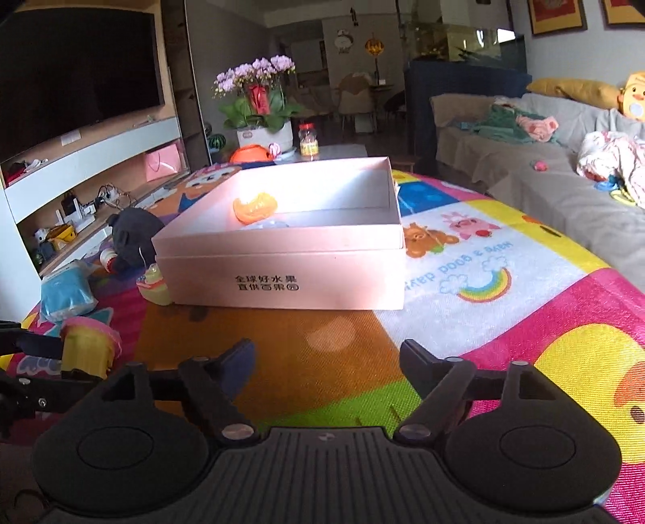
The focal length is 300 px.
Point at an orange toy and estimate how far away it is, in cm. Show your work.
Pixel: (255, 208)
Edges: (234, 213), (277, 202)
Apparent span = sqrt((277 - 234)^2 + (213 - 202)^2) = 44 px
Real span: about 5.6 cm
Depth = focal length * real span / apparent span = 300 * 5.6 / 44 = 38.2 cm
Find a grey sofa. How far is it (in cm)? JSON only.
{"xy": [544, 181], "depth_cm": 68.0}
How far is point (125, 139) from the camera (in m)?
1.620
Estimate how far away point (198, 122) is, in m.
2.485
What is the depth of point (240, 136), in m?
1.205
